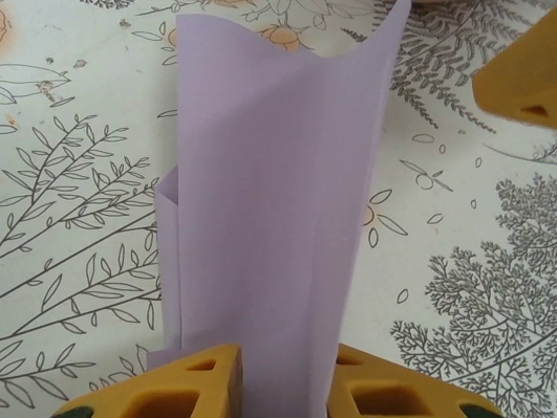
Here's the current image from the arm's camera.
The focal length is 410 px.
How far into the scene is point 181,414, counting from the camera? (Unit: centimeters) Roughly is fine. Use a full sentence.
The camera is separated from point 181,414 by 6cm.

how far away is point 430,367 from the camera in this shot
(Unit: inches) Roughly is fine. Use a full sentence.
The estimated depth of point 430,367 from the camera is 4in.

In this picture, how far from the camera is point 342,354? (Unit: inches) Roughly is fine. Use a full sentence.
Looking through the camera, point 342,354 is about 3in away.

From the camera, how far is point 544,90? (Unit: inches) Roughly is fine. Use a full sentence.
The camera is separated from point 544,90 by 4in.

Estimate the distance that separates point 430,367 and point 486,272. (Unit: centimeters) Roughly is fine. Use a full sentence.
A straight line from point 430,367 to point 486,272 would be 4cm long.

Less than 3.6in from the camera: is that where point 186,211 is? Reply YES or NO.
NO

